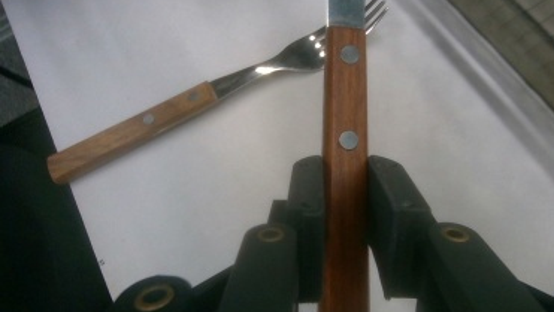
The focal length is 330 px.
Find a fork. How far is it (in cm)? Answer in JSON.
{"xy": [120, 139], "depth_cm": 17.3}
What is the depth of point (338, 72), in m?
0.087
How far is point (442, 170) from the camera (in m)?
0.165
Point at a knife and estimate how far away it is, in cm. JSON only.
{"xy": [344, 305], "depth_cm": 8.3}
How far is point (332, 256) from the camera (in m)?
0.085
